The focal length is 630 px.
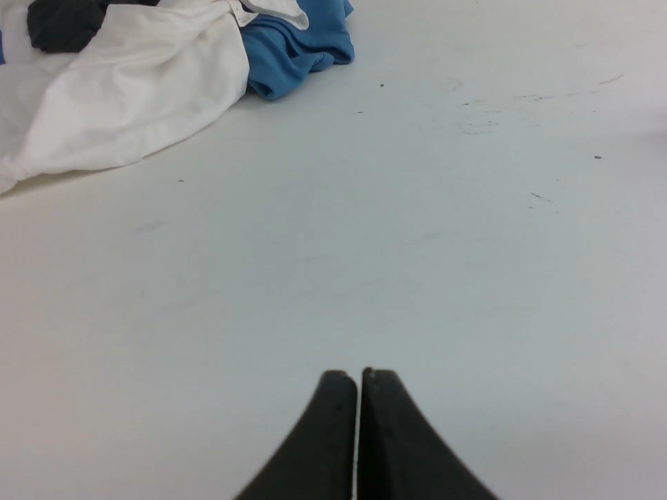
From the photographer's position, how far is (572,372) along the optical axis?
10.90 inches

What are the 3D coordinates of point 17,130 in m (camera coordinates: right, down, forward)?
(-0.209, -0.079, 0.423)

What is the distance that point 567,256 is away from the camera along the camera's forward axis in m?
0.33

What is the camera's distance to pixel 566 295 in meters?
0.31

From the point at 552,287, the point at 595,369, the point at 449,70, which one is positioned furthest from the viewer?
the point at 449,70

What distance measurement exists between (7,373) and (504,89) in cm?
38.7

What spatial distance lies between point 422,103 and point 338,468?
423 mm

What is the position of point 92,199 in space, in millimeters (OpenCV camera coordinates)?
(-151, -32, 400)

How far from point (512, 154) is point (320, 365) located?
0.698ft

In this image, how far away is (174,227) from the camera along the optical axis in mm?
374

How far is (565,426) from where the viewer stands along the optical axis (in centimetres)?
25.6

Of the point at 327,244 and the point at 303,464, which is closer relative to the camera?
the point at 303,464

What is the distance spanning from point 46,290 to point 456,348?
216 millimetres

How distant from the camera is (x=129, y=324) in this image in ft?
1.03

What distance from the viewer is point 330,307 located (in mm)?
316

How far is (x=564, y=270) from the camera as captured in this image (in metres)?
0.33

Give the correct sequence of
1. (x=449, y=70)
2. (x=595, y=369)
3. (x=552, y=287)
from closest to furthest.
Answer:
1. (x=595, y=369)
2. (x=552, y=287)
3. (x=449, y=70)

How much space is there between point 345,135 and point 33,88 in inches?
8.72

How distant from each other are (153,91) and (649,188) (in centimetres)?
33.3

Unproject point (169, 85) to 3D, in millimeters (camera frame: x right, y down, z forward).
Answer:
(-117, -118, 455)

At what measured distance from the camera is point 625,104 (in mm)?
459

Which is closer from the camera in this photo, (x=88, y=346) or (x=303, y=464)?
(x=303, y=464)

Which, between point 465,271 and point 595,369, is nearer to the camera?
point 595,369
